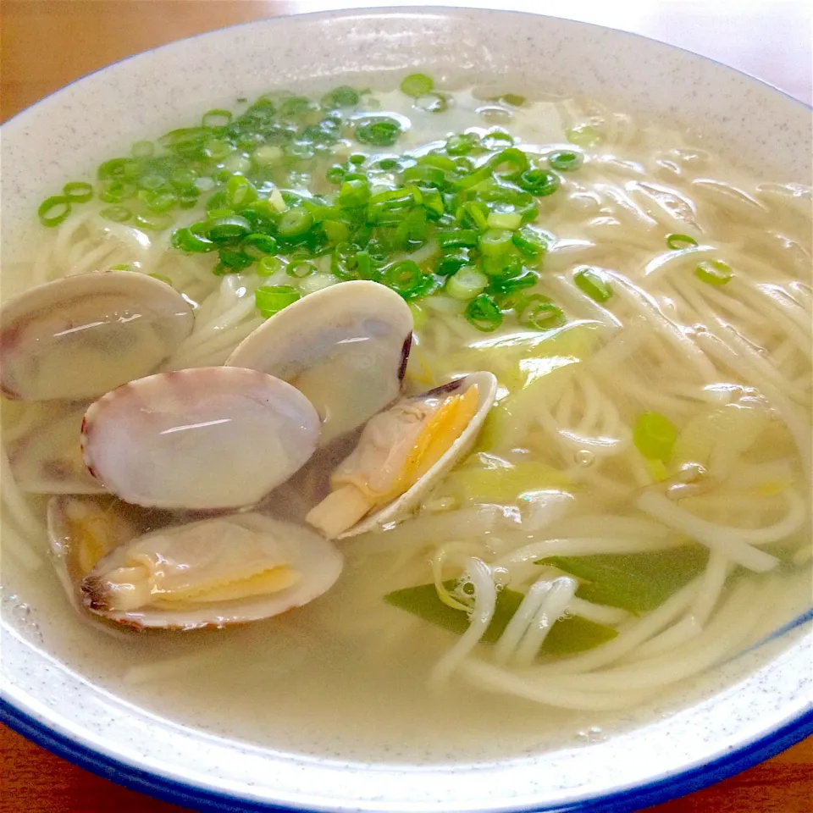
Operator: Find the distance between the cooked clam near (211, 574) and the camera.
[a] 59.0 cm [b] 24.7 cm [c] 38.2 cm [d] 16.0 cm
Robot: [d]
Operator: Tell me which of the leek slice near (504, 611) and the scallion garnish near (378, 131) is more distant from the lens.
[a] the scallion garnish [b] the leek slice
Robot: [a]
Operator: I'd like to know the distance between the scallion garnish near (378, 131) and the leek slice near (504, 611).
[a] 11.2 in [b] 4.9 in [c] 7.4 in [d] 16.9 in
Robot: [b]
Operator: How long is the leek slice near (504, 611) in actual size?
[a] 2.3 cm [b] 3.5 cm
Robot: [b]
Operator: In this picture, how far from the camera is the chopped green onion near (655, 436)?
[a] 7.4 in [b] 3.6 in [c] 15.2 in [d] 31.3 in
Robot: [a]
